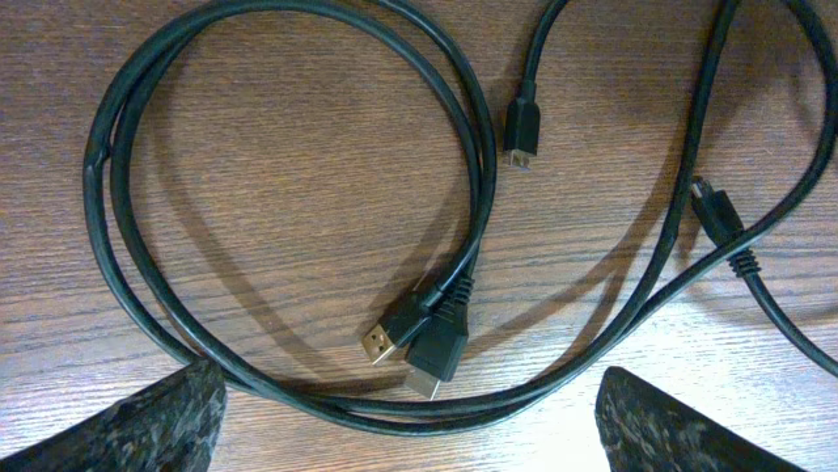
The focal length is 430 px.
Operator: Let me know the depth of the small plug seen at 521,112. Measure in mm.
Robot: 172 millimeters
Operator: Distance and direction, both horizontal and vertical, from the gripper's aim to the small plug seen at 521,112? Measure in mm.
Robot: right 42 millimeters, up 42 millimeters
